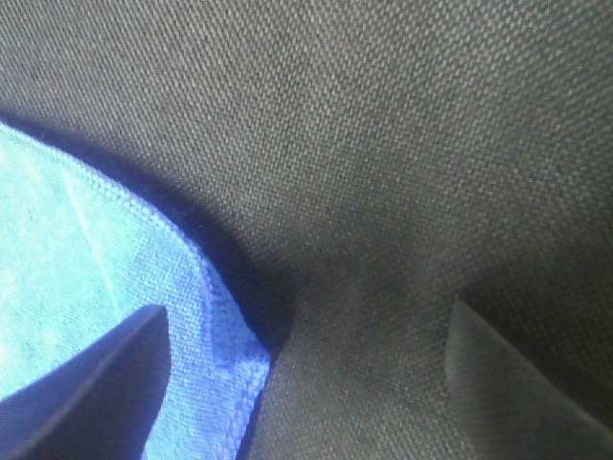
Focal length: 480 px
When the spot at pixel 144,32 and the spot at pixel 437,213 are compared by camera distance, the farther is the spot at pixel 144,32.
When the spot at pixel 195,411 and the spot at pixel 392,129 are compared by camera distance, the farther is the spot at pixel 195,411.
When the spot at pixel 510,196 and the spot at pixel 194,168 are compared by camera distance, the farther is the spot at pixel 194,168.
In camera coordinates, the spot at pixel 293,149 has a depth of 13.3 centimeters.
The 3D distance between the spot at pixel 194,168 and the spot at pixel 392,129 comes to 6.0 centimeters.
